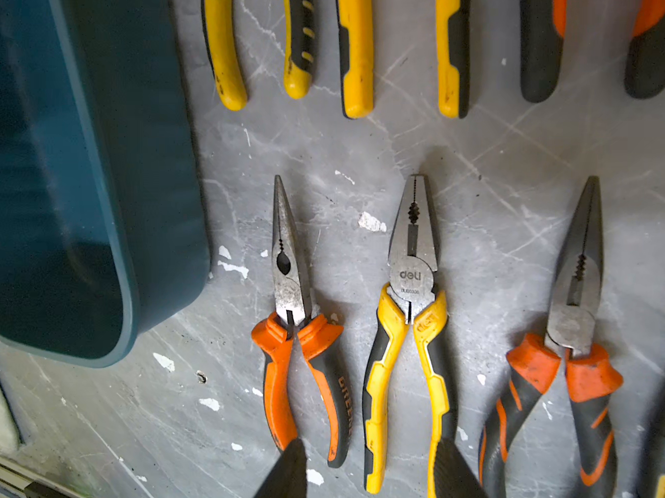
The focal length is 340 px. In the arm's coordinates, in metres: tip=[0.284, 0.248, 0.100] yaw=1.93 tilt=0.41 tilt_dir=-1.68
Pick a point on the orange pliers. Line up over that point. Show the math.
Orange pliers: pixel (287, 324)
Going straight down, the gripper lands at: (423, 333)
Gap right in the image ≈ -0.077 m
Gap up in the image ≈ -0.009 m (measured parallel to the ground, though from here the point appears above the landing spot)
Image right, in the arm's axes = (cos(yaw), sin(yaw)) = (cos(1.93), sin(1.93)) = (-0.352, 0.936)
Image up, in the arm's axes = (-sin(yaw), cos(yaw)) = (-0.936, -0.352)
Move = gap right × image right + gap up × image up = -0.077 × (-0.352, 0.936) + (-0.009) × (-0.936, -0.352) = (0.036, -0.069) m
New position = tip + move = (0.284, 0.248) + (0.036, -0.069) = (0.320, 0.179) m
Length of the move = √(0.036² + (-0.069)²) = 0.078 m
Lined up before the move (within 0.02 m)? 0.078 ≥ 0.02, so no
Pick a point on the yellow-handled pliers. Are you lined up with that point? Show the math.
Yellow-handled pliers: pixel (411, 301)
Going straight down, the gripper lands at: (423, 333)
Gap right in the image ≈ -0.006 m
Gap up in the image ≈ 0.014 m
Image right, in the arm's axes = (cos(yaw), sin(yaw)) = (cos(1.93), sin(1.93)) = (-0.352, 0.936)
Image up, in the arm's axes = (-sin(yaw), cos(yaw)) = (-0.936, -0.352)
Move = gap right × image right + gap up × image up = -0.006 × (-0.352, 0.936) + 0.014 × (-0.936, -0.352) = (-0.011, -0.011) m
New position = tip + move = (0.284, 0.248) + (-0.011, -0.011) = (0.273, 0.237) m
Length of the move = √((-0.011)² + (-0.011)²) = 0.016 m
Lined up (within 0.02 m)? 0.016 < 0.02, so yes
